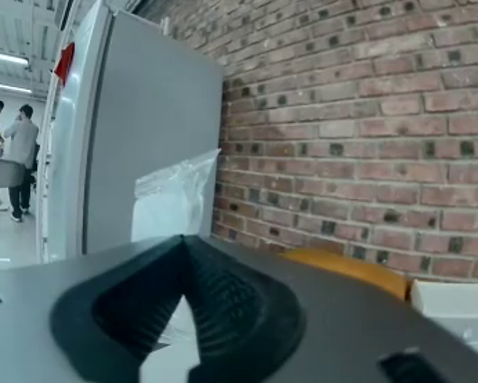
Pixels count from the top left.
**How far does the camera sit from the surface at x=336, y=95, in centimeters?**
60.5

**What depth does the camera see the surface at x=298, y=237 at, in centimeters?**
72.8

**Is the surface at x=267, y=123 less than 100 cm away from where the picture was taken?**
yes

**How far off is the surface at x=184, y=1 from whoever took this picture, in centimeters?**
100.8

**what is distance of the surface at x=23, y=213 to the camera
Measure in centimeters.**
202.9

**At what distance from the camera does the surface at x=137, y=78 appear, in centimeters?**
48.0

